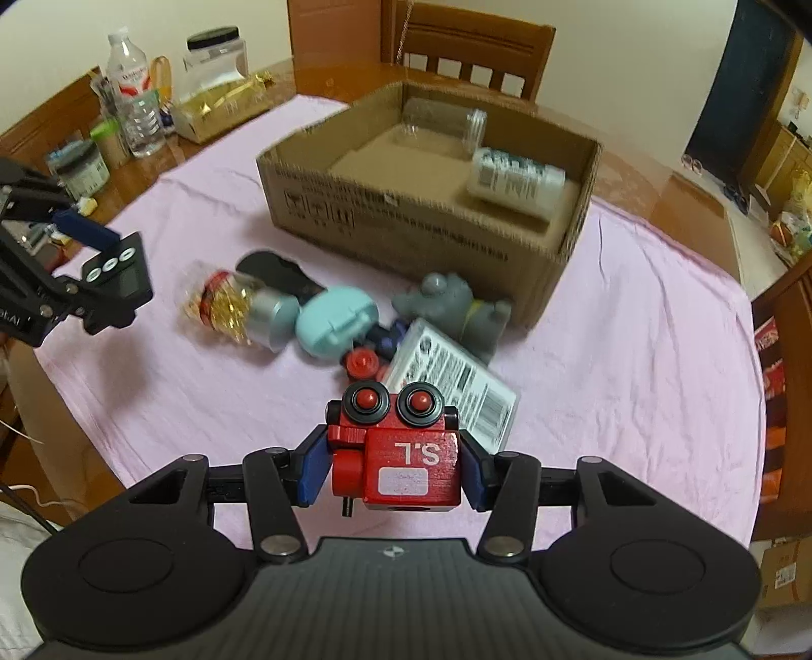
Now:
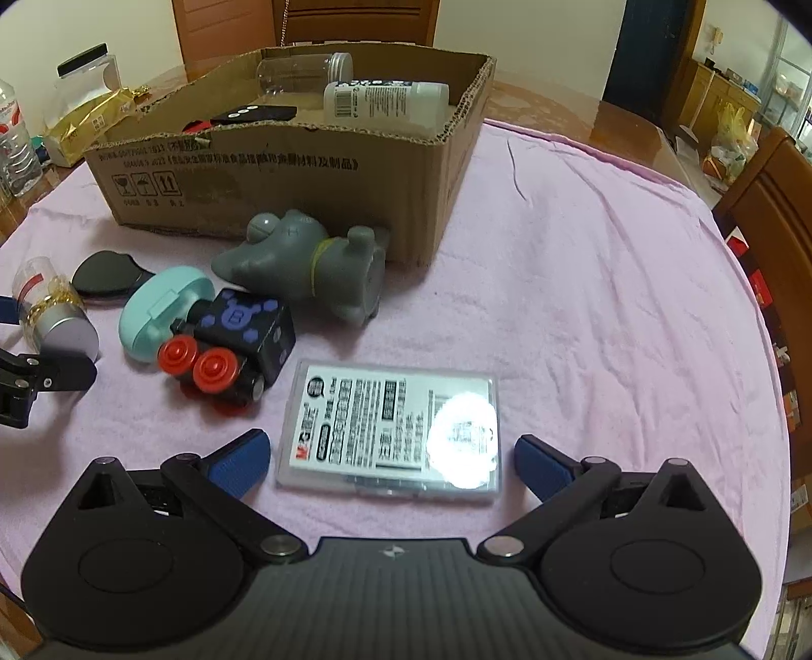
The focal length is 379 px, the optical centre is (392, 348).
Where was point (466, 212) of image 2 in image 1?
[561, 285]
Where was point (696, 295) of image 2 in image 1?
[713, 379]
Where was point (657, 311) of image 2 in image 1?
[680, 388]
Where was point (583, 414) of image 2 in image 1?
[611, 449]
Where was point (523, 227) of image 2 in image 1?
[600, 305]
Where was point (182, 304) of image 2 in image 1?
[356, 321]
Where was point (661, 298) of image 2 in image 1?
[685, 378]
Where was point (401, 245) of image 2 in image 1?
[518, 312]
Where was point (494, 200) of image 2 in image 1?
[582, 277]
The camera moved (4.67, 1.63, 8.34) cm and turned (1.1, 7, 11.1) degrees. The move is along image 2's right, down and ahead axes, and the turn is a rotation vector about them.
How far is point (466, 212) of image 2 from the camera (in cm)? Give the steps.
In image 1: (561, 285)
Lens distortion: too large to triangulate
Depth ~ 23.1 cm
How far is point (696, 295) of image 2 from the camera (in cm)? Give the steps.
In image 1: (713, 379)
Lens distortion: too large to triangulate
Depth ~ 19.6 cm
